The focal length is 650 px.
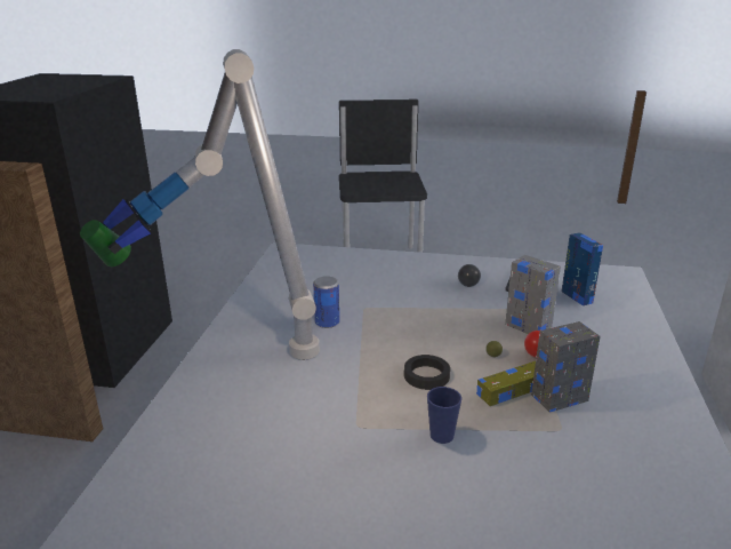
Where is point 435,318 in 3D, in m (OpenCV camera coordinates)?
(0.188, 0.117, 1.727)

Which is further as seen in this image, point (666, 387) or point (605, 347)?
point (605, 347)

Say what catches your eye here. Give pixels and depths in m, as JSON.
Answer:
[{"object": "ball", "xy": [468, 275], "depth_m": 1.850}, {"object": "box", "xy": [531, 294], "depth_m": 1.606}]

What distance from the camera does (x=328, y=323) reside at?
1675 millimetres

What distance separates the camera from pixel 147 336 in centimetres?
280.0

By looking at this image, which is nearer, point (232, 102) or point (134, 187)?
point (232, 102)

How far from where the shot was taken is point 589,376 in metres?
1.37

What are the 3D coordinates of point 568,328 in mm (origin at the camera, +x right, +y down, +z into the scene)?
(425, 114, 1358)

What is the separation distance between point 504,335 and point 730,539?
688 millimetres

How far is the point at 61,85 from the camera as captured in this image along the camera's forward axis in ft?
7.70

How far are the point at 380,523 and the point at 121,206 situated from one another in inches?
32.54

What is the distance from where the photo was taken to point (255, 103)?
1283 mm

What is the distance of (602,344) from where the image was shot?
160.9 centimetres

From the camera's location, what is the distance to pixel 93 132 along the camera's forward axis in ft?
7.52

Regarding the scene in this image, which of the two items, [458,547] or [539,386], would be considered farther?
[539,386]

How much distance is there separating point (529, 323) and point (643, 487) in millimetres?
539

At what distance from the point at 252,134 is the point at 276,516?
2.390ft

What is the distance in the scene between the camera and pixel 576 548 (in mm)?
1060
